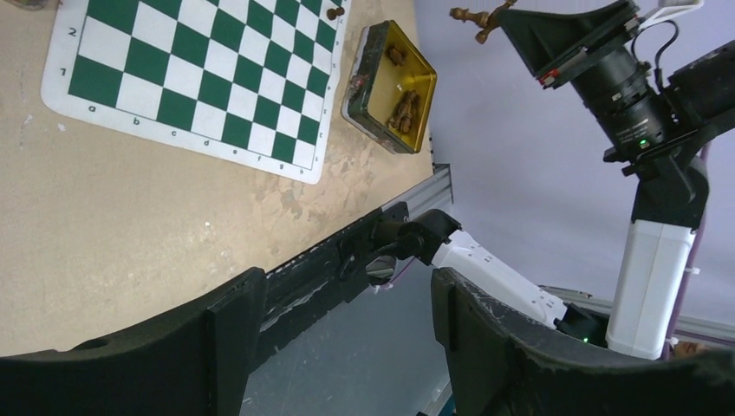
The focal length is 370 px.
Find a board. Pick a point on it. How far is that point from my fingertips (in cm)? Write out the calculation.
Where the fingertips would meet: pixel (353, 274), depth ≈ 14.8 cm
Board: pixel (205, 75), depth ≈ 42.4 cm
Forward = object depth - fingertip depth = 42.4 - 14.8 = 27.6 cm
Right of the fingertips ≈ -18.4 cm
Down from the fingertips ≈ -18.0 cm
Straight-line distance = sqrt(forward^2 + right^2 + down^2) = sqrt(27.6^2 + (-18.4)^2 + (-18.0)^2) = 37.7 cm
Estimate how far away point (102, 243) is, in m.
0.360
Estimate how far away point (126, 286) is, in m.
0.380
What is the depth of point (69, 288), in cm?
34.3
